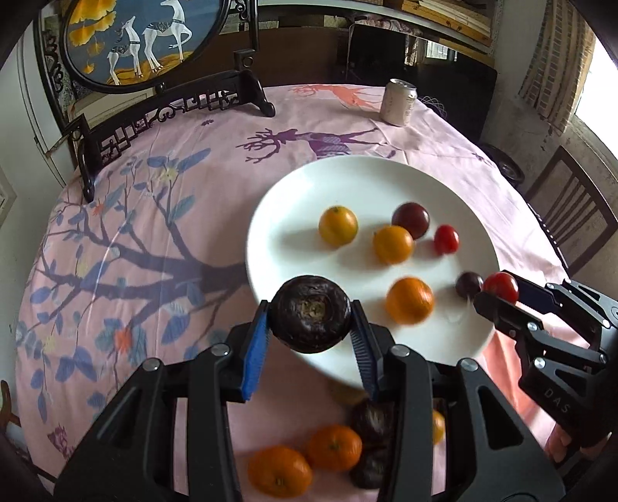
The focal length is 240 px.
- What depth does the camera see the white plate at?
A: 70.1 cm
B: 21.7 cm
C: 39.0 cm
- B
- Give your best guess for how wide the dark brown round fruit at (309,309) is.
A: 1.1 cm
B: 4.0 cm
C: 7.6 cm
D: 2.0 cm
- B
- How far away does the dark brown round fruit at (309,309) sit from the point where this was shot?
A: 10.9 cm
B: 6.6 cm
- A
